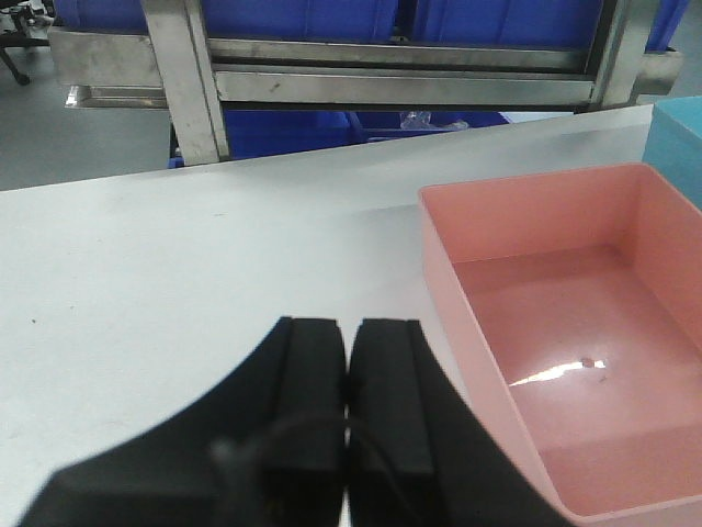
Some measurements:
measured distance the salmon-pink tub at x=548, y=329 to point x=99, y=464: 50cm
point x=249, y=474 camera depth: 6cm
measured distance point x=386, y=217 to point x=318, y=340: 54cm
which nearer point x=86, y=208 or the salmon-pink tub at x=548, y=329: The salmon-pink tub at x=548, y=329
